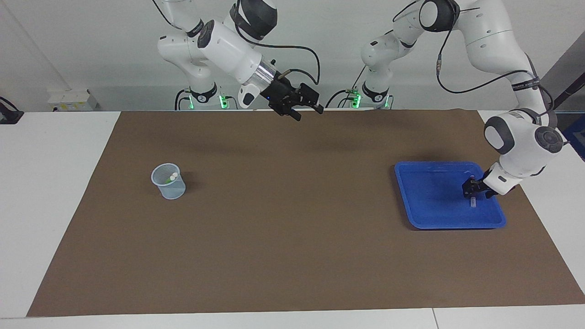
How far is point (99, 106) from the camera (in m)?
1.97
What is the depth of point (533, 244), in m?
0.91
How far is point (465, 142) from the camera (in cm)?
115.3
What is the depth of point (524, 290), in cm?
82.8
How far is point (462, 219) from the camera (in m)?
0.95
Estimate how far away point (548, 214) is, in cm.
97.7
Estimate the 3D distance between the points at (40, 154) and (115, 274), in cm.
62.3
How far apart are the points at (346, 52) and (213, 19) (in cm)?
130.0
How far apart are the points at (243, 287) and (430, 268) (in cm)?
56.7
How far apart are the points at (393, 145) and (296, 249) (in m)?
0.58
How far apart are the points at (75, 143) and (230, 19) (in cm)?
88.6
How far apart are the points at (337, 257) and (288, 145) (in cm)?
47.6
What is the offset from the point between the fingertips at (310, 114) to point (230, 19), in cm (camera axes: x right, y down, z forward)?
-19.6, -19.4, -15.3
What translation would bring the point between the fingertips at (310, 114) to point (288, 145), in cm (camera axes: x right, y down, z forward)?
-6.6, 6.4, 32.9
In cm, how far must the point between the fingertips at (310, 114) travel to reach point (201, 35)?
34.4
